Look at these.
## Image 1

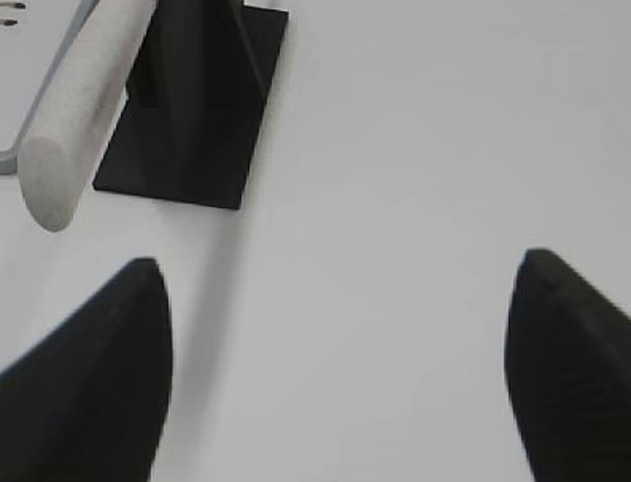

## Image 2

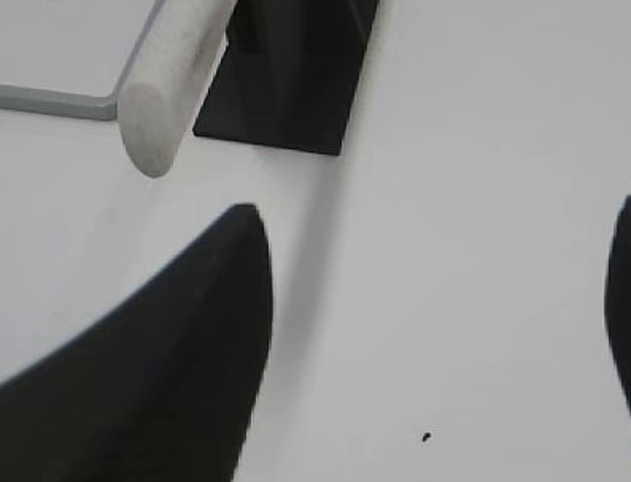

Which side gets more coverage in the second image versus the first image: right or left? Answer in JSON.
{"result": "left"}

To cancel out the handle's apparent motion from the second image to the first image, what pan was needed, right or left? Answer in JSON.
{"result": "left"}

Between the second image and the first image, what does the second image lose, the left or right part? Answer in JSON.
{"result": "right"}

